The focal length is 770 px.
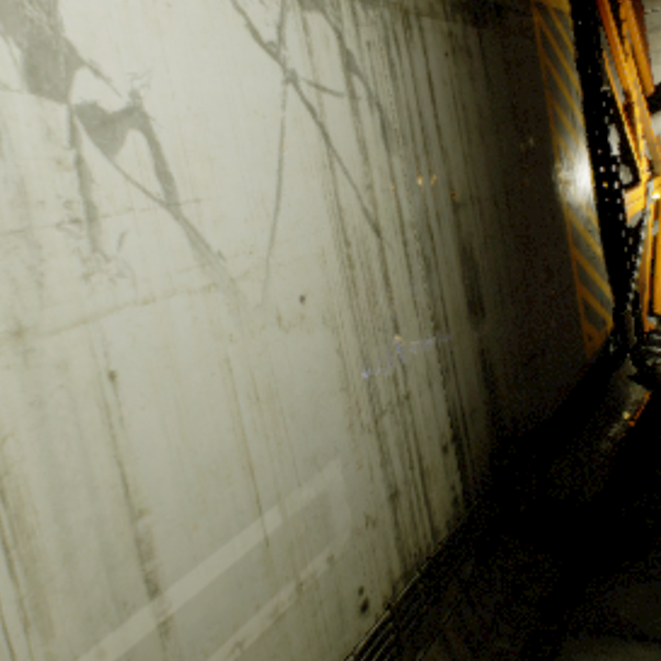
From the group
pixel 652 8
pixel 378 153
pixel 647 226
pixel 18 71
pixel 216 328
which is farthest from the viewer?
pixel 652 8

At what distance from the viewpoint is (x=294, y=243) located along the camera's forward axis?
454 cm

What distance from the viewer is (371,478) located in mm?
5092

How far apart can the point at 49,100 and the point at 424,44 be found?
372 cm

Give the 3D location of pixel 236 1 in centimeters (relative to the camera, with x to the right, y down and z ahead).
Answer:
(-51, -182, 421)

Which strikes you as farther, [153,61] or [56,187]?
[153,61]

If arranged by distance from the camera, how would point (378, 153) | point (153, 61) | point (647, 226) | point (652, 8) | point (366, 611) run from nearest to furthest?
point (153, 61) → point (366, 611) → point (378, 153) → point (647, 226) → point (652, 8)

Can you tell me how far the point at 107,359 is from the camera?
3448 mm

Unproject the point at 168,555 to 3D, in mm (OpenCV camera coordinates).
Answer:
(-685, 970, 3681)

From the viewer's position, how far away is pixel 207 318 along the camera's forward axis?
12.9ft

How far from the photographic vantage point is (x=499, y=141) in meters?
7.38

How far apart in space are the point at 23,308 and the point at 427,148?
3742 mm

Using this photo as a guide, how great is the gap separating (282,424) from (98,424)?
1198 millimetres

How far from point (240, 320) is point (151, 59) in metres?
1.36

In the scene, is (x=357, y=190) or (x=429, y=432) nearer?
(x=357, y=190)

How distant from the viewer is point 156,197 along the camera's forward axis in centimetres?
370

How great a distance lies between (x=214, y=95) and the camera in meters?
4.04

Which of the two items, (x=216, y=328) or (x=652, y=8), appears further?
(x=652, y=8)

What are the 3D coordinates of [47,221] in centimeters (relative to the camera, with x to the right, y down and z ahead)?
(-110, -45, 323)

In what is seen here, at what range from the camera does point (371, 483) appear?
5.09 metres

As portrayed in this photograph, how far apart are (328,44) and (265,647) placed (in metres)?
3.54

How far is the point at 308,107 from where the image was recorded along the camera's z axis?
4.73 meters

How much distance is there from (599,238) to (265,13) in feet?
23.6
